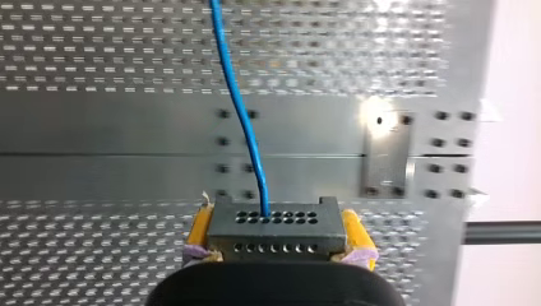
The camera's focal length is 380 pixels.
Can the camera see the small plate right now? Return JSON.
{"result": true}
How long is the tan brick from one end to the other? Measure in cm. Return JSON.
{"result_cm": null}
